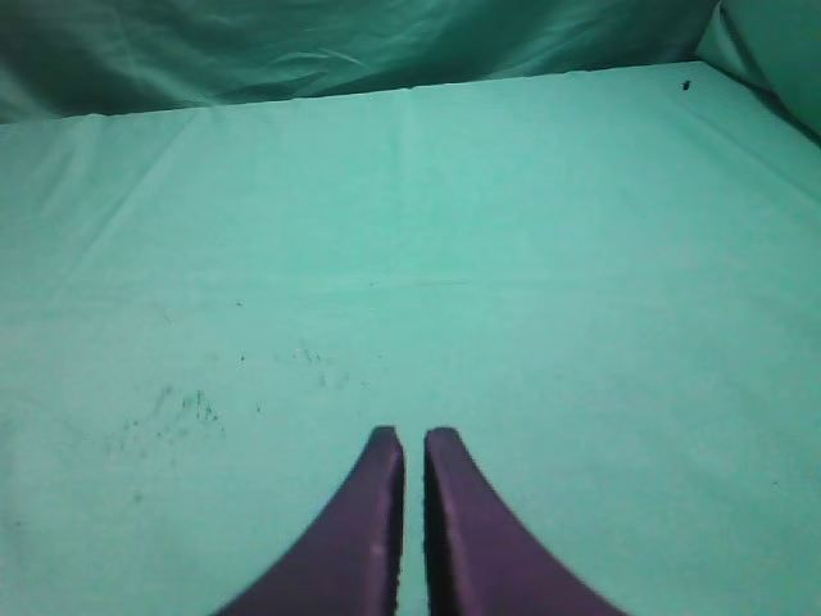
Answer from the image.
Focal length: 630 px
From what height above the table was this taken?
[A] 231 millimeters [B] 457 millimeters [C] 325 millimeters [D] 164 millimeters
A
